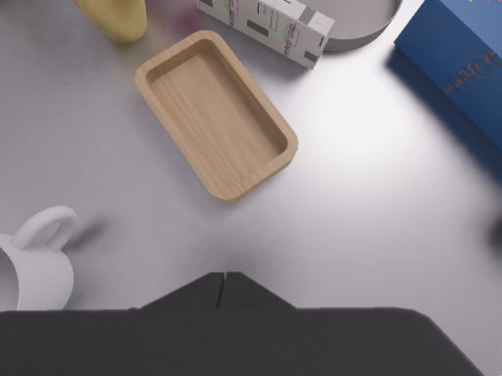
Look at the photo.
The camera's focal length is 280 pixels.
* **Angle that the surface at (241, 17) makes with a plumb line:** 0 deg
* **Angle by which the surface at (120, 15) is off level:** 83 deg
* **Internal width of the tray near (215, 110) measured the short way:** 6.1 cm
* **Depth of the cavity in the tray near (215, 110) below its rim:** 1.4 cm
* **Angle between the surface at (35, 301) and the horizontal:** 88 deg
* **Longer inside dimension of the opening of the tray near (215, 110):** 11.0 cm
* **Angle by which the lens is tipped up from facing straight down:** 10 deg
